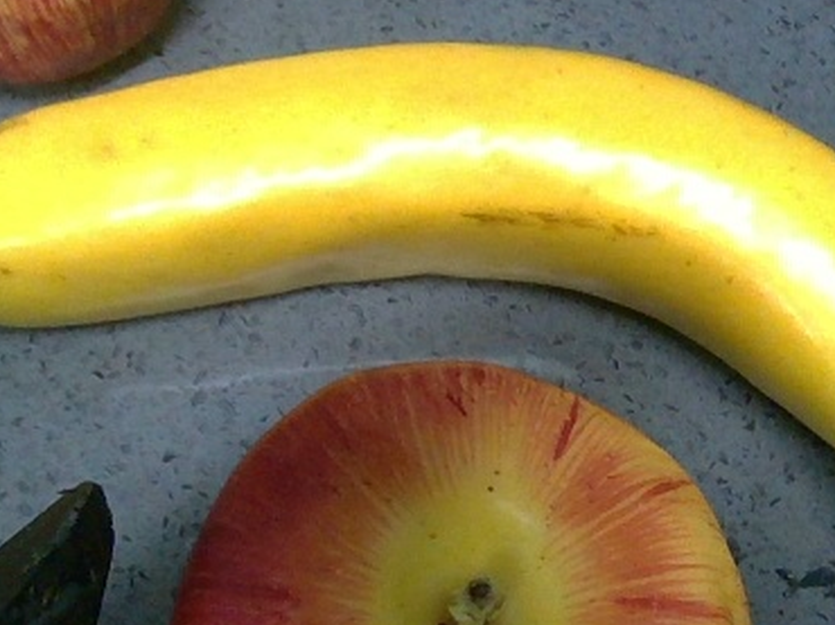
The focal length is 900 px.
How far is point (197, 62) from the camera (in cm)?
20.3
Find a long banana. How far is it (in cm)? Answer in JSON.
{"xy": [438, 186], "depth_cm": 14.6}
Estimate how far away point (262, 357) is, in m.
0.17
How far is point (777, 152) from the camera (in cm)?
14.5
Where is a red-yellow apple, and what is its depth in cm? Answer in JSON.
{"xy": [456, 610], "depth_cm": 9.1}
